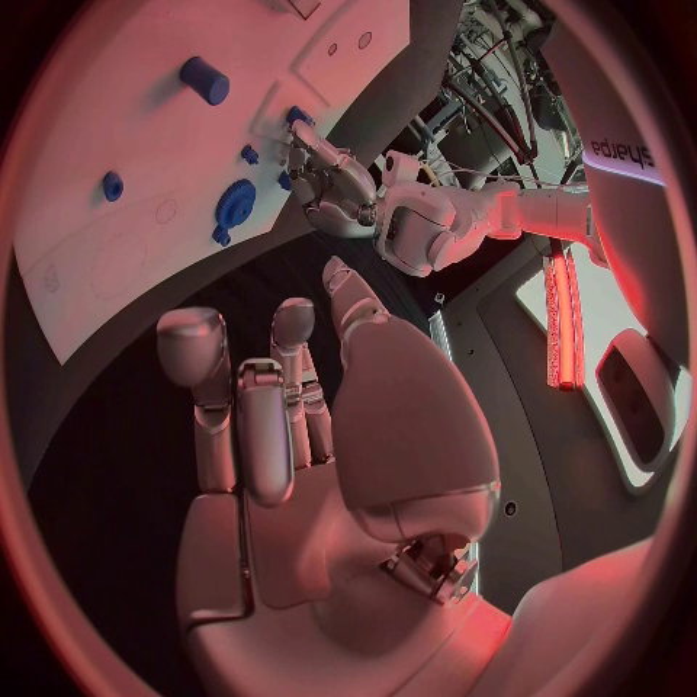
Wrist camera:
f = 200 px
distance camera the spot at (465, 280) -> 2.40 meters
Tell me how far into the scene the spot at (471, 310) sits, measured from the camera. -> 2.11 meters
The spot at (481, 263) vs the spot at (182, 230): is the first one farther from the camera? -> yes
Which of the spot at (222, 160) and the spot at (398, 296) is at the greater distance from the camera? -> the spot at (398, 296)
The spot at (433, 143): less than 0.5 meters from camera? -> no
